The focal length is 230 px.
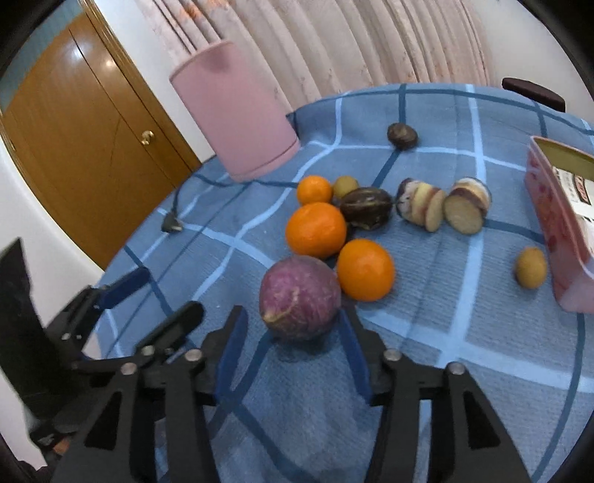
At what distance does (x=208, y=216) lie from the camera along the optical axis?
0.321 m

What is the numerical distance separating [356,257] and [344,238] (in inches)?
1.57

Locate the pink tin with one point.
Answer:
(557, 208)

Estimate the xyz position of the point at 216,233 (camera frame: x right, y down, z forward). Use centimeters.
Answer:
(-9.1, -2.6, 27.2)

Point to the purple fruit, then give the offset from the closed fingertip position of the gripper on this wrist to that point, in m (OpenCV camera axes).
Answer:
(299, 297), offset (0.003, -0.016, -0.024)

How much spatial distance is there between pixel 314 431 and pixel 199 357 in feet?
0.252

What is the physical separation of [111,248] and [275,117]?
3.906 ft

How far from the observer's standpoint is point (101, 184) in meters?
0.791

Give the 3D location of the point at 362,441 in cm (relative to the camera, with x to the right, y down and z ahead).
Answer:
(3.7, 9.4, 8.1)

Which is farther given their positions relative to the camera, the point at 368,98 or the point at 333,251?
the point at 368,98

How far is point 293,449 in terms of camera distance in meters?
0.091

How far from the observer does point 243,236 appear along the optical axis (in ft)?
0.772

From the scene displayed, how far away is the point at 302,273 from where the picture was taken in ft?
0.367

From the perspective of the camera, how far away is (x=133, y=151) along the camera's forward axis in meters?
0.792

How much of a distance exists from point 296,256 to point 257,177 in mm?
249

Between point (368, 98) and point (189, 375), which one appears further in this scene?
point (368, 98)

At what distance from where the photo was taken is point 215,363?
7.4 cm

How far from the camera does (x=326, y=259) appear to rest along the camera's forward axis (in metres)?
0.171

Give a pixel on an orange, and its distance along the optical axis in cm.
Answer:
(365,269), 12.0 cm

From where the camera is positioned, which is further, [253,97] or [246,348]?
[253,97]
